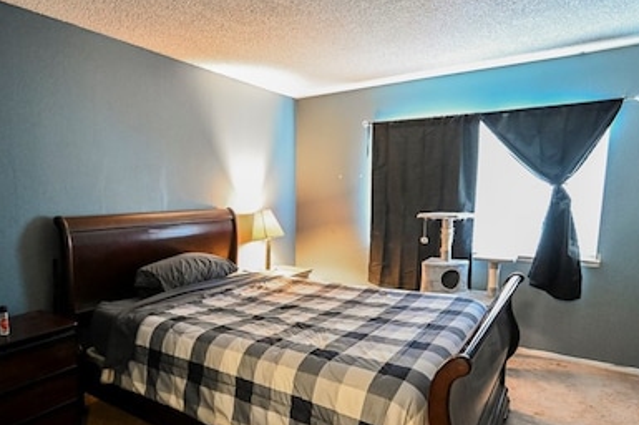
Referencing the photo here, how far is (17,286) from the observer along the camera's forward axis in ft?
7.34

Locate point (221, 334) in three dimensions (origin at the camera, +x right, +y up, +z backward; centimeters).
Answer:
(-49, -61, -197)

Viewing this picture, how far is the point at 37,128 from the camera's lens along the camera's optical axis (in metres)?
2.38

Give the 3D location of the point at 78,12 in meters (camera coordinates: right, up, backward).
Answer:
(-1.44, 1.18, -2.44)

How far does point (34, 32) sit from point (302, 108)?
9.47 feet

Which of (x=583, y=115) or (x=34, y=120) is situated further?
(x=583, y=115)

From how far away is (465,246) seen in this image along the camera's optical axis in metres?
4.01

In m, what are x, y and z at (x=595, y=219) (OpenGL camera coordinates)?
(2.16, -0.09, -3.68)

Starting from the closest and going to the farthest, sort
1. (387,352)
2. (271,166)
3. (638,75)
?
(387,352) → (638,75) → (271,166)

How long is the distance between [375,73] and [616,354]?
3048mm

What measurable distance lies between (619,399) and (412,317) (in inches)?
69.4

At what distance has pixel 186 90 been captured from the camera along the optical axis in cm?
343

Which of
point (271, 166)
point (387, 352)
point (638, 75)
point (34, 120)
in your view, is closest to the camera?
point (387, 352)

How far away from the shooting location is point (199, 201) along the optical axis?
3563 millimetres

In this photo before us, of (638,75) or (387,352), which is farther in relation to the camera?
(638,75)

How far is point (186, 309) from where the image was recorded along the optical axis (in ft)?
7.81

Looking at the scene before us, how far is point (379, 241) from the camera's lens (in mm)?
4402

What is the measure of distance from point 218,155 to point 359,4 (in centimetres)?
178

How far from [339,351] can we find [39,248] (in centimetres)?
194

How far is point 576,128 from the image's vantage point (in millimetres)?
3634

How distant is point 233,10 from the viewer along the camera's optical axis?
8.35 feet

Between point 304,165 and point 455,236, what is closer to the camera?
point 455,236

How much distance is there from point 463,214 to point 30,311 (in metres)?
3.39
